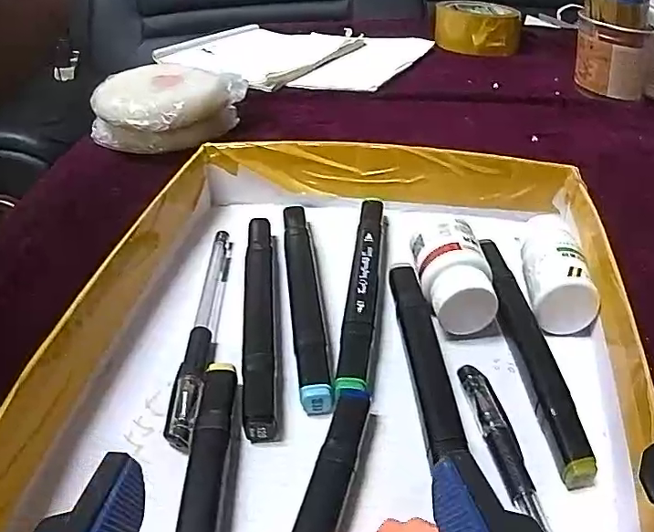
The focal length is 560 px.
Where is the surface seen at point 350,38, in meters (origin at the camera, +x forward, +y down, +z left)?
(0.640, -0.274, -0.031)

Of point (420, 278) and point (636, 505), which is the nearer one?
point (636, 505)

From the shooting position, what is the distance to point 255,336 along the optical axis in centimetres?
24.3

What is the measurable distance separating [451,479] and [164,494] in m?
0.128

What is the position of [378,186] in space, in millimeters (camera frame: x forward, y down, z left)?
(333, -47, -30)

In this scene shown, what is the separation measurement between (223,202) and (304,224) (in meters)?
0.067

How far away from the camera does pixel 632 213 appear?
0.342m

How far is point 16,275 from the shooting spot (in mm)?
310

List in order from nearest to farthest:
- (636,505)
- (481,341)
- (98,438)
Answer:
(636,505)
(98,438)
(481,341)

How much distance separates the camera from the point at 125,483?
100mm

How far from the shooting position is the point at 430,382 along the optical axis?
217 millimetres

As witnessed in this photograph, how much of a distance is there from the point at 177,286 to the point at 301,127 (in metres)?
0.215

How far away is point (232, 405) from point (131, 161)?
27.7 cm

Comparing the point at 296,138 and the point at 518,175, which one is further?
the point at 296,138

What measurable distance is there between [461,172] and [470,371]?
0.138 m

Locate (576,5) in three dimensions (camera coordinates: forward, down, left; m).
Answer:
(1.294, -0.707, -0.673)

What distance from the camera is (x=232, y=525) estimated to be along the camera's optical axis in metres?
0.181

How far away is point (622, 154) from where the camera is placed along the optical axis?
41.0 cm

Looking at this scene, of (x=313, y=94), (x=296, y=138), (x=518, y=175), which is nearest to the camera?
(x=518, y=175)

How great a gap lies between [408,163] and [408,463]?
0.600 feet

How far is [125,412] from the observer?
22.3 cm

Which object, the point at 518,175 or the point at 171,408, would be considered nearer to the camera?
the point at 171,408

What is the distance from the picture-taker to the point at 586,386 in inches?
8.76
